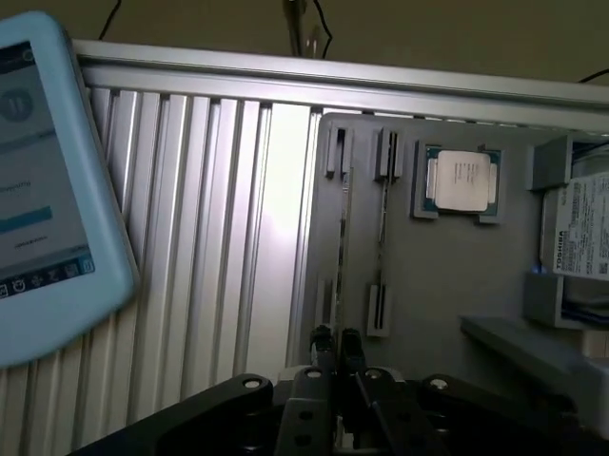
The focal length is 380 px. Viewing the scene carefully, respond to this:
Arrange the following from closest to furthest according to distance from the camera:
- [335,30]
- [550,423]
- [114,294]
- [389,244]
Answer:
1. [550,423]
2. [114,294]
3. [389,244]
4. [335,30]

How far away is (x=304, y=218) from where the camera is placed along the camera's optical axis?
282mm

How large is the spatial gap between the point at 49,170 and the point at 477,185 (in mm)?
290

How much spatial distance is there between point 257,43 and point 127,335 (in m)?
1.053

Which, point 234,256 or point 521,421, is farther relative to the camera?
point 234,256

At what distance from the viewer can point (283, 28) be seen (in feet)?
3.655

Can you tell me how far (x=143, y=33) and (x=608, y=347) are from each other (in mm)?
1297

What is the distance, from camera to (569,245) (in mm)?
233

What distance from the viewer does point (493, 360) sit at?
268mm

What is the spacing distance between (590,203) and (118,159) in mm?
319

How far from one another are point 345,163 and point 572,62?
1.240 meters

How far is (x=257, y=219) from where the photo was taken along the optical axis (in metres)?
0.283

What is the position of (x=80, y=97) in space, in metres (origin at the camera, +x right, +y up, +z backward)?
(-0.150, 0.091, -0.248)

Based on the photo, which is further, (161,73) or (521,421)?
(161,73)

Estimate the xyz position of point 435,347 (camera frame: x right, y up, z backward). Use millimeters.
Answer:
(95, -83, -270)

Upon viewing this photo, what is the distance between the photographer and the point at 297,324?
0.280m

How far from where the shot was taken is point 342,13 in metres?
1.118

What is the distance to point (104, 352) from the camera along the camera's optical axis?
0.921 ft

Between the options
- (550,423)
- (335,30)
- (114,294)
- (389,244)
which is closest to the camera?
(550,423)

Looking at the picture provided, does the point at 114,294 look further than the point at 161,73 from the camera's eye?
No

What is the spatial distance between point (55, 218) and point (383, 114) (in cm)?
24.2

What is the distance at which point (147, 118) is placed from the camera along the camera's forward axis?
28.4 centimetres

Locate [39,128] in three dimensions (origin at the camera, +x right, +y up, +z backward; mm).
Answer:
(-175, 69, -245)
